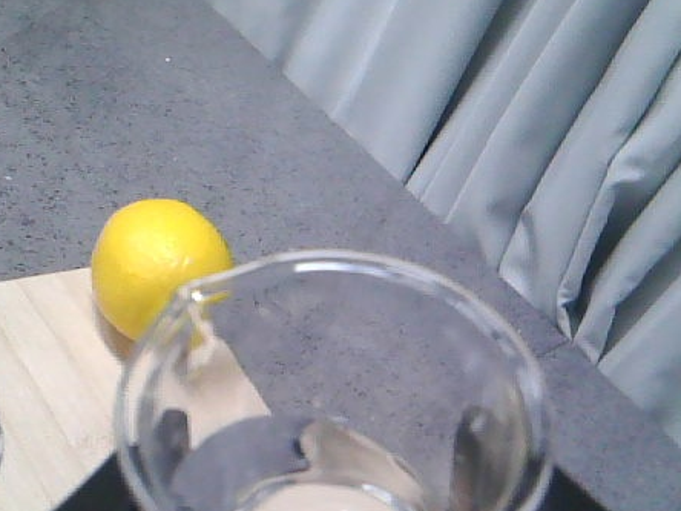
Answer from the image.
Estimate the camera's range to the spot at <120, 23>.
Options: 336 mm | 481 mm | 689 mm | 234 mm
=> 689 mm
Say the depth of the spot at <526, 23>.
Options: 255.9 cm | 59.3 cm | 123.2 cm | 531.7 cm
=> 59.3 cm
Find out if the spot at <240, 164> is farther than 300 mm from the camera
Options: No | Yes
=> Yes
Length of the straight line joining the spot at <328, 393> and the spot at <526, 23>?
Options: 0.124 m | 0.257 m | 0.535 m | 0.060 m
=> 0.535 m
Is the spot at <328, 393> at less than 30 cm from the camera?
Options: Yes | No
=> Yes
